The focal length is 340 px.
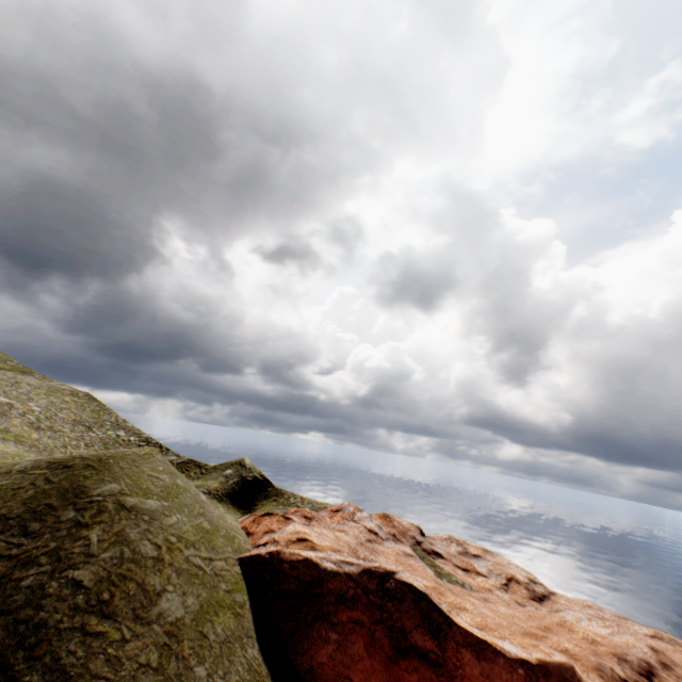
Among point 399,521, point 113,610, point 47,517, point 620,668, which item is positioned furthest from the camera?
point 399,521

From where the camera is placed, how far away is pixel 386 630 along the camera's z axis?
19.0m

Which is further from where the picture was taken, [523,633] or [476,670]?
[523,633]

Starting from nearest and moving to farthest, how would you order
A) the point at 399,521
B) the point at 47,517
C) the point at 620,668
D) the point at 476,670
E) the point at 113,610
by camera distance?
the point at 113,610
the point at 47,517
the point at 476,670
the point at 620,668
the point at 399,521

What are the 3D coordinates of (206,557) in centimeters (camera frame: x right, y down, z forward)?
(-741, 1191, 1873)

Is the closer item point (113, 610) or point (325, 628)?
point (113, 610)

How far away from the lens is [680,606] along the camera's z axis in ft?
234

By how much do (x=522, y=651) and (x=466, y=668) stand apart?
13.6ft

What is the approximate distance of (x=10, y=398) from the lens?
129 ft

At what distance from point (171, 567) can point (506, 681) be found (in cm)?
1823

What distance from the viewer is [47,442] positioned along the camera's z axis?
36.1 m

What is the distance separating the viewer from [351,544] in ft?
87.9

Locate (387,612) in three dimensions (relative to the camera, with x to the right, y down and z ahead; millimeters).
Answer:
(2623, 15347, 19297)

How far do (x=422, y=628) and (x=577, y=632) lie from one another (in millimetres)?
18683

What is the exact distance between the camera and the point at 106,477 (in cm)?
1908

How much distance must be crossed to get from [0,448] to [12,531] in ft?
60.6

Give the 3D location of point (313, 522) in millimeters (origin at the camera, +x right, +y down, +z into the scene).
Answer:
(-2232, 14927, 28016)

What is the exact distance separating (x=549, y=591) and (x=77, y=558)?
45821 millimetres

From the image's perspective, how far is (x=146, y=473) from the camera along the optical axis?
21.3 metres

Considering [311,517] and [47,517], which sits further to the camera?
[311,517]

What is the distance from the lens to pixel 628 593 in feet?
242

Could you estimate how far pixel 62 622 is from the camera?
12867 millimetres

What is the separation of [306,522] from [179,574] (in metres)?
12.2
